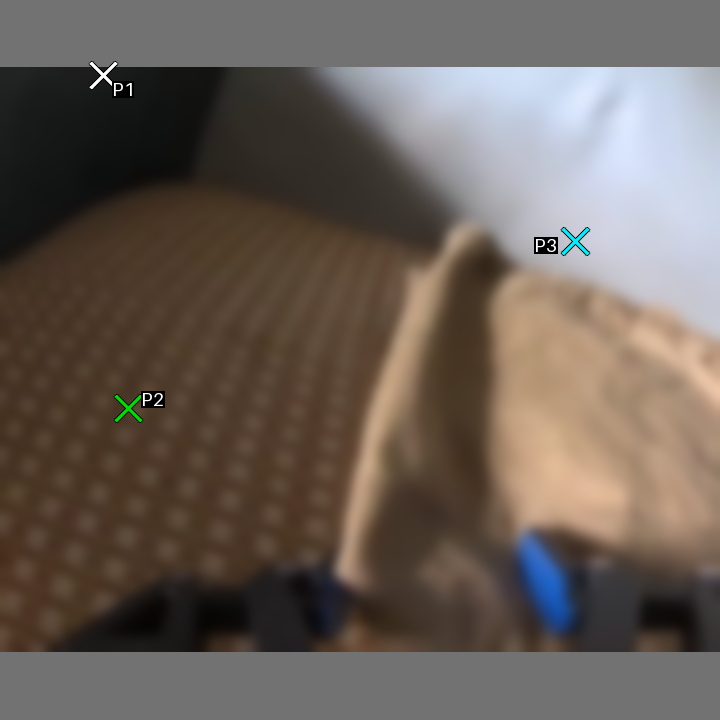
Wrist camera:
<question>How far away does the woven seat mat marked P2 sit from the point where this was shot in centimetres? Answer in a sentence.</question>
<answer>The depth of the woven seat mat marked P2 is 20.5cm.</answer>
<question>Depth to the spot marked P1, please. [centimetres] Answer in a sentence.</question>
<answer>From the lens, the spot marked P1 is about 31.2cm away.</answer>
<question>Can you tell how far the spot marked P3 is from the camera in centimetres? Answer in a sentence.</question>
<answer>The distance between the camera and the spot marked P3 comes out to 45.8cm.</answer>
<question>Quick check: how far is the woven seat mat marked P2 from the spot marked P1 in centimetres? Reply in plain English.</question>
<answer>Straight-line distance, the woven seat mat marked P2 to the spot marked P1: 30.0cm.</answer>
